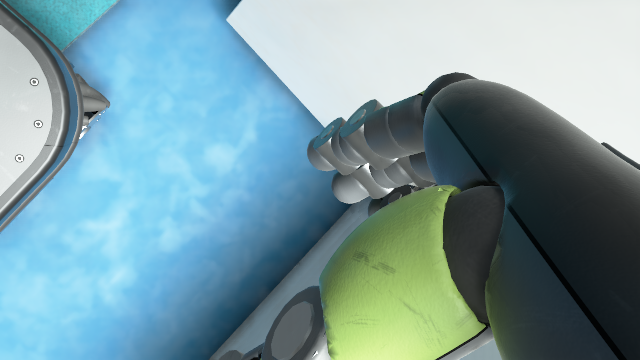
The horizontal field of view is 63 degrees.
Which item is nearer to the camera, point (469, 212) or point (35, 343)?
point (469, 212)

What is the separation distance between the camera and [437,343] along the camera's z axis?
0.090 m

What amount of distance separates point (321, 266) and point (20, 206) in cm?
42.4

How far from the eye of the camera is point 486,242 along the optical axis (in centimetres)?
8.4

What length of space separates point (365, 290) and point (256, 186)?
30.69 inches

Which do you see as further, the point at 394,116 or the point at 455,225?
the point at 394,116

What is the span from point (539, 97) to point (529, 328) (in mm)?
309

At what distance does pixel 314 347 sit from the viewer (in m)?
0.100

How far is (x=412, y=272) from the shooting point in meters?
0.088

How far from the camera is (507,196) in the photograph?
0.086 meters

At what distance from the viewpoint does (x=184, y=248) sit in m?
0.838

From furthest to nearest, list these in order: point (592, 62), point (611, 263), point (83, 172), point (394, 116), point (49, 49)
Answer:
point (83, 172) > point (49, 49) > point (592, 62) > point (394, 116) > point (611, 263)

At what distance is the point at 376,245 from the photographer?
9.4 cm

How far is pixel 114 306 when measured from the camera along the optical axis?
2.669 ft

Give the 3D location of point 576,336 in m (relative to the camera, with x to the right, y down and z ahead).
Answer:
(0.031, 0.019, 0.064)

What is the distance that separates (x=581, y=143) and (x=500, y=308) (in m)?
0.034

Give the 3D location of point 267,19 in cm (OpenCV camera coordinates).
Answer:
(-6.3, -19.2, 63.0)

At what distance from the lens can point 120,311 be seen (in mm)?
817

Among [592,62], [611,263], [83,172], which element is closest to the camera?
[611,263]

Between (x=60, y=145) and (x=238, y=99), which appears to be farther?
(x=238, y=99)

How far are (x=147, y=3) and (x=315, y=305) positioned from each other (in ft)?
2.546

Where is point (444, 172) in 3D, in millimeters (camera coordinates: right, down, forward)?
(26, -2, 111)

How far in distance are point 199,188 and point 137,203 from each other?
9.6 centimetres
